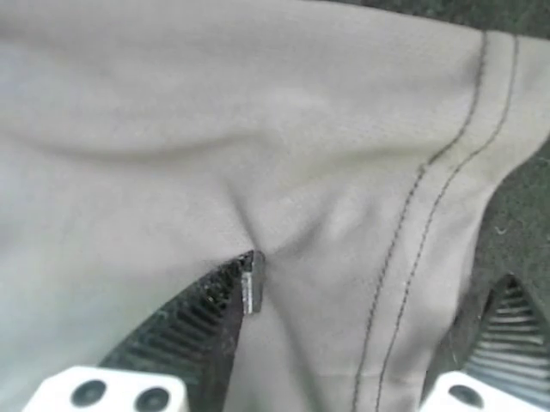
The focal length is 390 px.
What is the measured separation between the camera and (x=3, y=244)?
0.14 m

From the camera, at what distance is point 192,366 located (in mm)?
87

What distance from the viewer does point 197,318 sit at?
0.10 meters

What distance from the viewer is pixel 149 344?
0.09 metres

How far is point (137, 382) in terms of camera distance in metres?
0.07

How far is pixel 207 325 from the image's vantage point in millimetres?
99

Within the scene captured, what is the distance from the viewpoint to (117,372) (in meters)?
0.08

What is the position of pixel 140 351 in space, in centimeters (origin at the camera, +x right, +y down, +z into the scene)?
(-3.3, 3.2, 8.7)

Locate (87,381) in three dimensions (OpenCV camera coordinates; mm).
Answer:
(-38, 34, 75)

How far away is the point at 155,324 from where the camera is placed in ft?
0.31

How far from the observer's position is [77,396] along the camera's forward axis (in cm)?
7.3
